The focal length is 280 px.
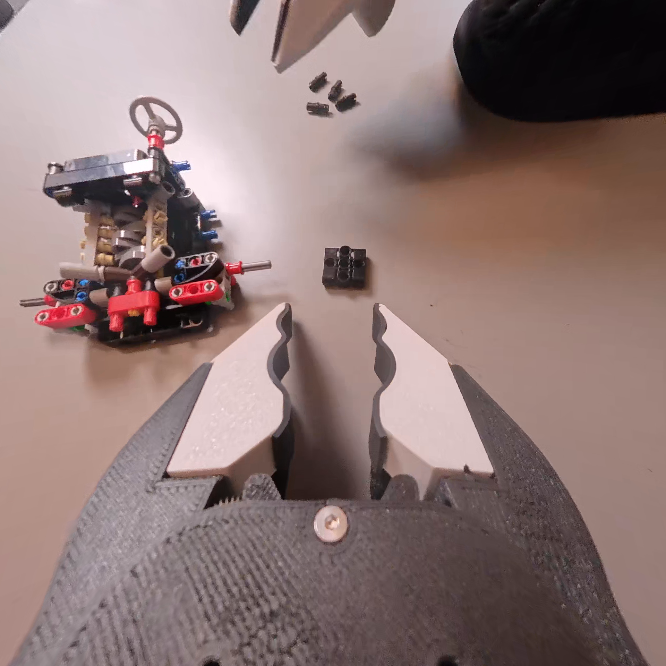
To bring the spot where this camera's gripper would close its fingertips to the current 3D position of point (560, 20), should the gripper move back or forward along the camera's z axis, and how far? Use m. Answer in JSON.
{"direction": "forward", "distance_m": 0.038}

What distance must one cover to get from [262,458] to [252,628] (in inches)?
1.22

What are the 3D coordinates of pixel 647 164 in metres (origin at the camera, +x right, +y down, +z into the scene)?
(0.201, -0.108, 0.179)

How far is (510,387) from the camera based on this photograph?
142mm

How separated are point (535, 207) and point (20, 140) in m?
0.363

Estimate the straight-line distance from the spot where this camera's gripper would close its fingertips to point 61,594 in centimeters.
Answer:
12.9

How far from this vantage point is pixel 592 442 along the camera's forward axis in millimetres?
133

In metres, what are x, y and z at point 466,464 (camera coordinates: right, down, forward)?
(0.030, 0.030, 0.064)

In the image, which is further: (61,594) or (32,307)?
(32,307)

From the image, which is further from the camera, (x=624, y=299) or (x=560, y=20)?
(x=560, y=20)

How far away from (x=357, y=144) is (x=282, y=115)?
62 millimetres

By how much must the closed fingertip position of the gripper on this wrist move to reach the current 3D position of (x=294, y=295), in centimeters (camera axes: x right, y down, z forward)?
(-2.2, -0.7, 1.0)

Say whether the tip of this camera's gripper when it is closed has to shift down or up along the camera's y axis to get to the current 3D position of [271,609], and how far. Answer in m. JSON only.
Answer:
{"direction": "down", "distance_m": 0.055}

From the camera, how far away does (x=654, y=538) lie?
121 millimetres

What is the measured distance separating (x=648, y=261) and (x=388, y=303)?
15.1 centimetres

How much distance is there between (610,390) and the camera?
0.140m

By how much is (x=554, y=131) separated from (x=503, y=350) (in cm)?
16.4

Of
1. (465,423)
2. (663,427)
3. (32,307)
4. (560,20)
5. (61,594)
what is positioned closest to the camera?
(61,594)

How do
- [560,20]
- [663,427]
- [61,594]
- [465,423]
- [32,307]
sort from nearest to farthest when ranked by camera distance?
[61,594], [465,423], [663,427], [32,307], [560,20]

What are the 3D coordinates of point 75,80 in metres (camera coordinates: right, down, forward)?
(-0.206, -0.202, 0.223)

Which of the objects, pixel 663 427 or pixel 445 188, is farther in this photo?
pixel 445 188

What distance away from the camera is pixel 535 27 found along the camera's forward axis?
0.190 meters

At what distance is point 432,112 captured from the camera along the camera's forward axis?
200 mm

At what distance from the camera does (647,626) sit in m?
0.112

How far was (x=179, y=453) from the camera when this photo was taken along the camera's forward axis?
0.215 ft

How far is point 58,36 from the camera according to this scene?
24.1cm

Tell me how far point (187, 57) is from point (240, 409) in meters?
0.303
